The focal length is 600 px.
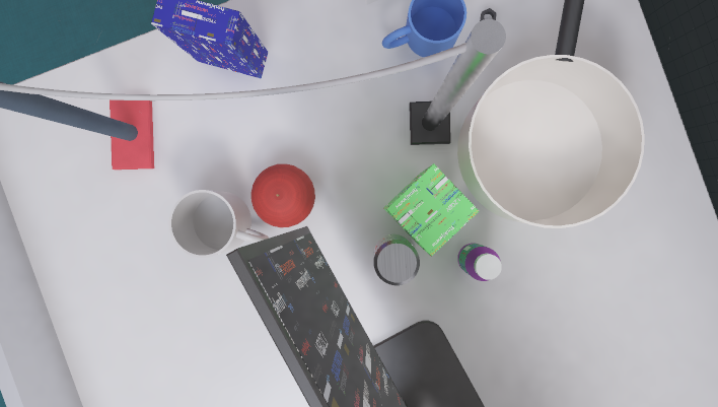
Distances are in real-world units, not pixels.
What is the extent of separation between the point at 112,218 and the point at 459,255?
0.482 m

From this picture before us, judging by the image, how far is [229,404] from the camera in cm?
82.0

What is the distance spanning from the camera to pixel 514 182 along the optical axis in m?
0.807

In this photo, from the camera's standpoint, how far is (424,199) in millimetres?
616

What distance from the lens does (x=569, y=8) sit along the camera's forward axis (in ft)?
2.257

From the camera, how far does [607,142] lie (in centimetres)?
78.5

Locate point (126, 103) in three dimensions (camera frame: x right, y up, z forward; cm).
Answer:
(-31.7, 13.7, 81.0)

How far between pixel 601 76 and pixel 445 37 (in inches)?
8.24

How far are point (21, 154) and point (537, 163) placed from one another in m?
0.713

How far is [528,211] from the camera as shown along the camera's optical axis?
80.6 cm

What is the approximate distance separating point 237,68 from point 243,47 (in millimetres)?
94

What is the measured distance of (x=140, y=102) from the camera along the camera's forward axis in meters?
0.809

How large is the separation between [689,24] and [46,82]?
39.03 inches

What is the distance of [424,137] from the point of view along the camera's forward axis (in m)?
0.799

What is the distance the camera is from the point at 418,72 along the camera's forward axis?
2.672 feet

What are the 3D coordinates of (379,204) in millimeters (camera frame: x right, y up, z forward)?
(28, -2, 815)

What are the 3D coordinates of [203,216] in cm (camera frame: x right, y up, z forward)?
(-21.5, -1.8, 81.8)

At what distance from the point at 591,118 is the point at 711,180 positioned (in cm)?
42.5
